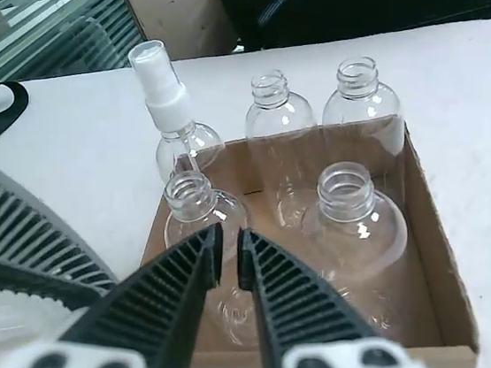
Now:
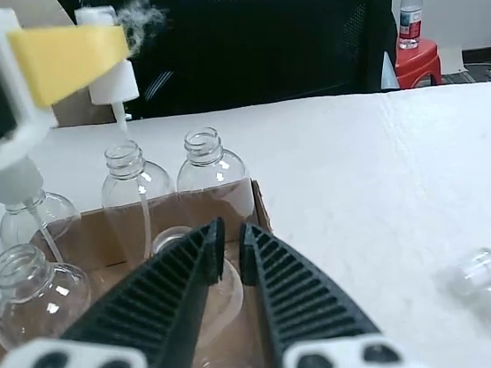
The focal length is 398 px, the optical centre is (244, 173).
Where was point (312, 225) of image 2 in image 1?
[456, 167]
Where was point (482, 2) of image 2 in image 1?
out of view
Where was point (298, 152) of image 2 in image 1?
[439, 86]
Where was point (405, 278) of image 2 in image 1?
out of view
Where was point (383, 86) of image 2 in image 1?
out of view
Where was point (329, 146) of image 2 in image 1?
[478, 79]
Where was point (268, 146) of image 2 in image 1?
[402, 78]
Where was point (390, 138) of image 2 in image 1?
out of view
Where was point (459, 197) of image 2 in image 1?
out of view
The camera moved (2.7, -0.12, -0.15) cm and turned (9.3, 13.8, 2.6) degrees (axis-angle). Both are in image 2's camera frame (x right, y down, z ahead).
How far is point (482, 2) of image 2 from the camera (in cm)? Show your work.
In image 1: out of view, so can't triangulate
Depth ≈ 200.0 cm
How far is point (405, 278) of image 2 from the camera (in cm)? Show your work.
In image 1: out of view, so can't triangulate
Depth ≈ 27.2 cm
